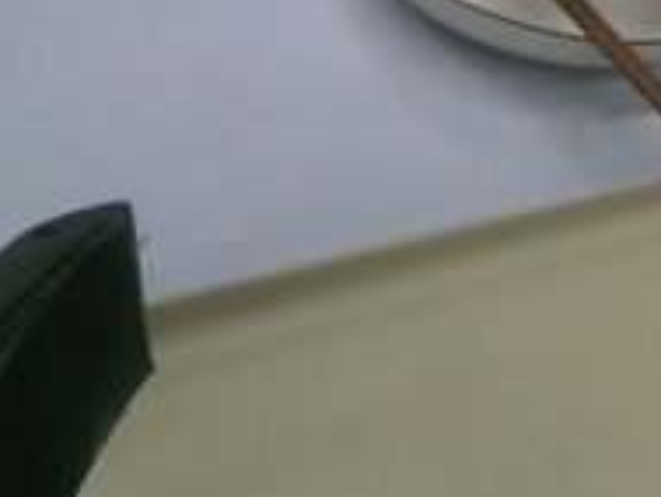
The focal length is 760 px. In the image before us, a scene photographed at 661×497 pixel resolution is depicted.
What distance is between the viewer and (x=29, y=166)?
0.798ft

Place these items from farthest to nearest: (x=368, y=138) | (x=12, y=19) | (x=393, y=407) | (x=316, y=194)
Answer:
(x=12, y=19), (x=368, y=138), (x=316, y=194), (x=393, y=407)

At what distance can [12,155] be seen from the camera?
24.5cm

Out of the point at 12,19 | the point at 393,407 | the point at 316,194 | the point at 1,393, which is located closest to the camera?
the point at 1,393

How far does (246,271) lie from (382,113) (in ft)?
0.29

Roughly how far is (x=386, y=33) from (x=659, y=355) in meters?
0.17

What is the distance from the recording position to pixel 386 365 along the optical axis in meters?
0.20

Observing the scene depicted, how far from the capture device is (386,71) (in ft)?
0.97

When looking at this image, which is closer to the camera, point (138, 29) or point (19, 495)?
point (19, 495)

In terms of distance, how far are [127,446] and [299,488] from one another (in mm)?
41

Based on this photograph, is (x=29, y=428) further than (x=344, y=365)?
No

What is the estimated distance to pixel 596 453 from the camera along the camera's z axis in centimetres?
19.3

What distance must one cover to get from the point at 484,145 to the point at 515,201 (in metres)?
0.03

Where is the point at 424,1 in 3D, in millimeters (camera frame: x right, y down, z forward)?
(38, -98, 292)

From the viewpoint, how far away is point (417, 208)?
0.815ft

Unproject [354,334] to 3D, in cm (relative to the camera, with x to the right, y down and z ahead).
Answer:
(0.7, 2.3, 21.0)

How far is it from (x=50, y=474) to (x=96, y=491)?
0.11 m

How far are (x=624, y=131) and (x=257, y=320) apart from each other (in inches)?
6.66

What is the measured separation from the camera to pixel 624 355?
0.700 ft

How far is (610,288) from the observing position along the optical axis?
0.23 m

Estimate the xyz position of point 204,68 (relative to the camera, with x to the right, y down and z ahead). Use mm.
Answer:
(-46, -68, 285)

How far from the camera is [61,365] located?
78mm
